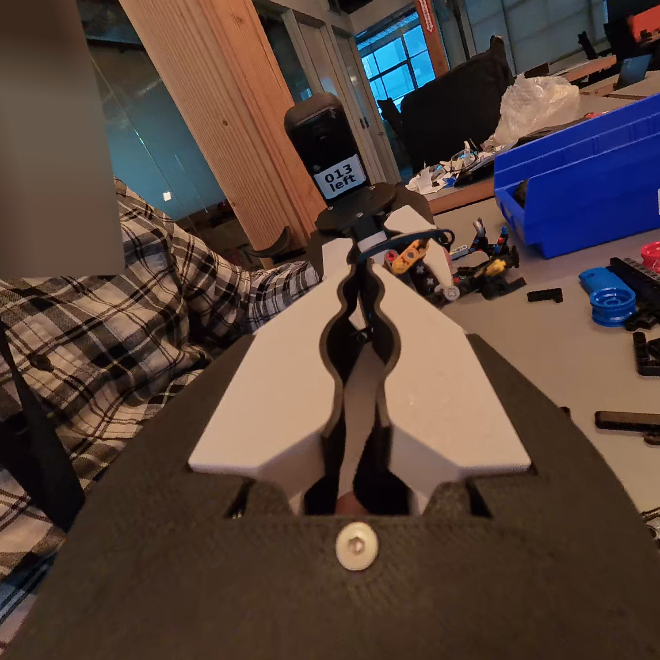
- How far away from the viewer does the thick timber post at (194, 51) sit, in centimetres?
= 64.3
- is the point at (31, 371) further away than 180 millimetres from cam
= Yes
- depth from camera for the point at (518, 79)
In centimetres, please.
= 70.9
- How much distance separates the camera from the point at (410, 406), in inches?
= 3.0
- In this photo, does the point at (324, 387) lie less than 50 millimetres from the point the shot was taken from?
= No
